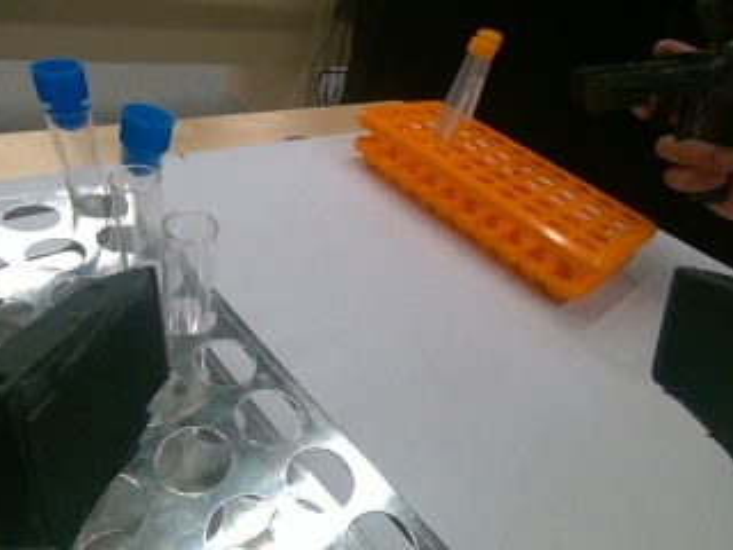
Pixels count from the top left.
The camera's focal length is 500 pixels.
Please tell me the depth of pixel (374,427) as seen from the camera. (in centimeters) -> I'd say 23.8 cm.
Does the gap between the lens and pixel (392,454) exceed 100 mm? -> Yes.
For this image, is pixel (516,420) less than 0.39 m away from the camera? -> Yes.
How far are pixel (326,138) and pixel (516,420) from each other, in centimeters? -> Estimated: 32.9 cm.
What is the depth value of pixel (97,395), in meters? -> 0.066 m from the camera.
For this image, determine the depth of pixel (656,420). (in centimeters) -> The depth is 29.5 cm.
